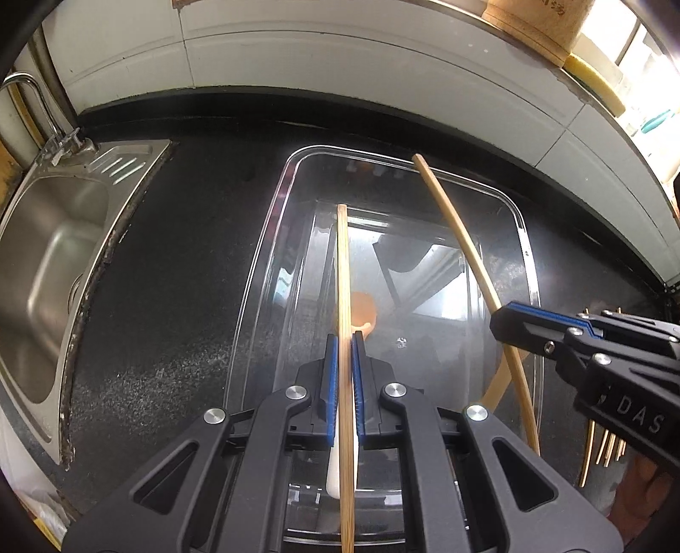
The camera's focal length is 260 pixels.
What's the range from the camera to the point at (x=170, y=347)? approximately 16.0 cm
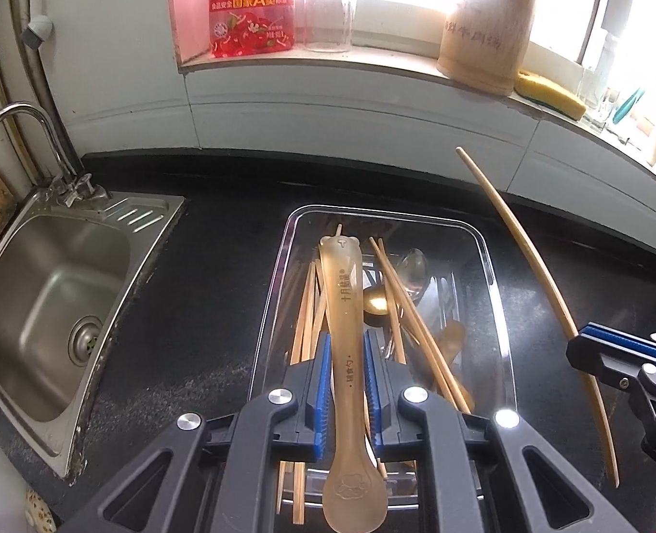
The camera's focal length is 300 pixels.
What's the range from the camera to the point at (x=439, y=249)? approximately 31.4 cm
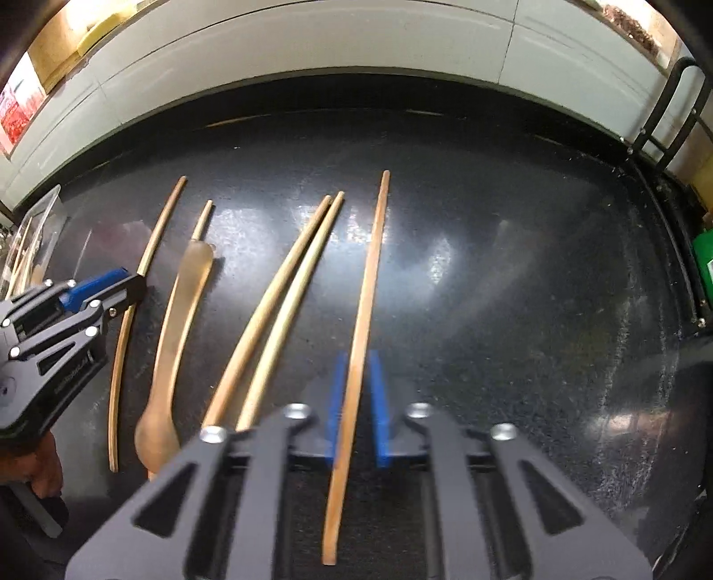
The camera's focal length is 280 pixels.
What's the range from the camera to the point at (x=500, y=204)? approximately 16.7 cm
